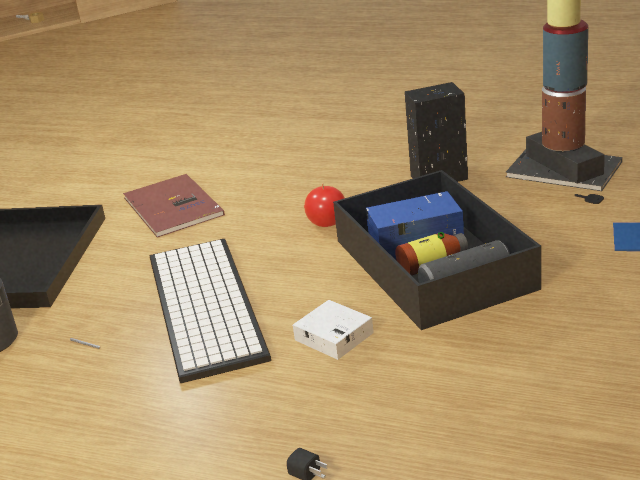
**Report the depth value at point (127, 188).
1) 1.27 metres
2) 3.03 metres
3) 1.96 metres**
3) 1.96 metres

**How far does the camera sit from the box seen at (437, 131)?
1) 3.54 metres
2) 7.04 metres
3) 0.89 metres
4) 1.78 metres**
4) 1.78 metres

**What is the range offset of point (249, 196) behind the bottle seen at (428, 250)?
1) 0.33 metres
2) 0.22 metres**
1) 0.33 metres

